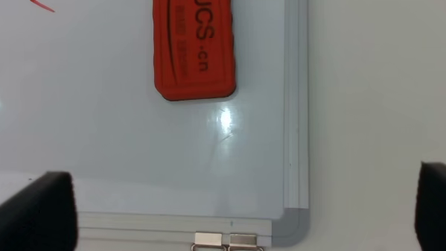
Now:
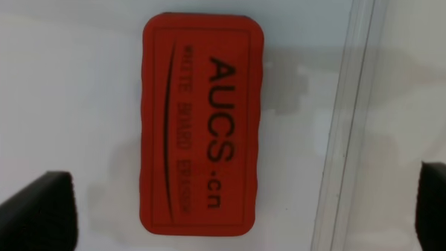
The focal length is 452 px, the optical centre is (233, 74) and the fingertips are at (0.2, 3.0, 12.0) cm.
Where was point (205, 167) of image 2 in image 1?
[196, 44]
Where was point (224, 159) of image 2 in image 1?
[208, 37]
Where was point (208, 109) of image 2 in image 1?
[194, 7]
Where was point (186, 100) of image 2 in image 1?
[180, 4]
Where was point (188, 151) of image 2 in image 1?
[184, 35]
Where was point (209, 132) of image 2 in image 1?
[196, 21]
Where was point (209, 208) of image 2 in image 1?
[201, 71]
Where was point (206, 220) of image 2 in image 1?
[199, 79]
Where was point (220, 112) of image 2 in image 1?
[203, 8]
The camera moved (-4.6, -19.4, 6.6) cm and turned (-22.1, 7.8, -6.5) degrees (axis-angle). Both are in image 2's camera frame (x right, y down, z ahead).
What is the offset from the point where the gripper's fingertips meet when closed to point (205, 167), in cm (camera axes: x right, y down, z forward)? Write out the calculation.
Same point in image 1: (196, 44)
Lens distortion: small
With the camera's turn undone = (196, 44) rotated by (22.1, -7.8, 6.5) degrees = (140, -157)
Disparity in y = -157 − 167 = -324 px
Pixels from centre = -157 − 74 = -231 px
Depth = (focal length × move down − pixels from centre × move ahead) ÷ disparity = (452 × (-19.4) − (-231) × 6.6) ÷ (-324) = (-8768.8 − (-1524.6)) ÷ (-324) = -7244.2 ÷ (-324) = 22.4 cm
Right of the camera = (x − centre x) × depth ÷ focal length = (205 − 233) × 22.4 ÷ 452 = -1.4 cm
Down from the camera = (y − centre y) × depth ÷ focal length = (167 − 74) × 22.4 ÷ 452 = 4.6 cm
Offset = (right, down, depth) − fingertips = (-1.4, 4.6, 22.4) − (0.2, 3.0, 12.0) = (-1.6, 1.6, 10.4) cm
Between the fingers? no
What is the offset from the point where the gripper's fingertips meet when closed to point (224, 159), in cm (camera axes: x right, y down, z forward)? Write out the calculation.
Same point in image 1: (208, 37)
Lens distortion: small
With the camera's turn undone = (208, 37) rotated by (22.1, -7.8, 6.5) degrees = (154, -163)
Disparity in y = -163 − 159 = -322 px
Pixels from centre = -163 − 74 = -237 px
Depth = (focal length × move down − pixels from centre × move ahead) ÷ disparity = (452 × (-19.4) − (-237) × 6.6) ÷ (-322) = (-8768.8 − (-1564.2)) ÷ (-322) = -7204.6 ÷ (-322) = 22.4 cm
Right of the camera = (x − centre x) × depth ÷ focal length = (224 − 233) × 22.4 ÷ 452 = -0.4 cm
Down from the camera = (y − centre y) × depth ÷ focal length = (159 − 74) × 22.4 ÷ 452 = 4.2 cm
Offset = (right, down, depth) − fingertips = (-0.4, 4.2, 22.4) − (0.2, 3.0, 12.0) = (-0.6, 1.2, 10.4) cm
Between the fingers? no
